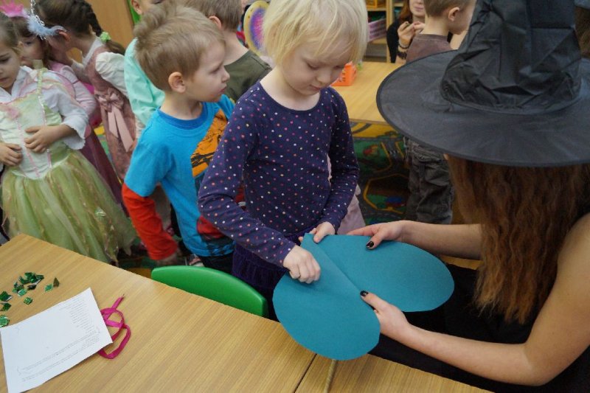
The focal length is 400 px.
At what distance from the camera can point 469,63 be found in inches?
24.5

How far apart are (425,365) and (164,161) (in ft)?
3.22

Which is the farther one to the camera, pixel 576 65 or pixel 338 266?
pixel 338 266

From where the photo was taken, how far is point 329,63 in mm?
906

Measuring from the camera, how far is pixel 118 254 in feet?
8.09

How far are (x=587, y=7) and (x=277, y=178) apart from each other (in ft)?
2.62

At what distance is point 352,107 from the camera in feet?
7.64

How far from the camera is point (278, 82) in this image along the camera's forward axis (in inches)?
39.1

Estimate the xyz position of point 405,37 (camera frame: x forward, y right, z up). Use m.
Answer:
(2.54, 0.70, 1.00)

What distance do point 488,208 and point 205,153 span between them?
94 centimetres

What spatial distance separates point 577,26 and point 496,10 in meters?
0.53

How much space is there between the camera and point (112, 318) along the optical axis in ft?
3.30

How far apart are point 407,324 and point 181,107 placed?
1014mm

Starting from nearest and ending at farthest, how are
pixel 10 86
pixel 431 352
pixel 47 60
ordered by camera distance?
pixel 431 352 → pixel 10 86 → pixel 47 60

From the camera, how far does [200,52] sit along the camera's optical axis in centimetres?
130

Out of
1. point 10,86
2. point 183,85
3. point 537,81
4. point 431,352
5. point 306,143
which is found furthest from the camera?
point 10,86

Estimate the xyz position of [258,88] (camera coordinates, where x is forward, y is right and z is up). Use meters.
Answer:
(0.99, -0.09, 0.27)

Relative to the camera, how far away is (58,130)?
5.88 feet

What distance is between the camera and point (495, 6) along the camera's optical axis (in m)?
0.58

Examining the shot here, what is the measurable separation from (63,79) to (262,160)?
155cm

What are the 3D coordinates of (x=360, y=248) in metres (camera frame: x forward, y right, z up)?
(0.97, 0.16, -0.13)

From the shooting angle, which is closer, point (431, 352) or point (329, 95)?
point (431, 352)

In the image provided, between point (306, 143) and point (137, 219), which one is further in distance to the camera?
point (137, 219)
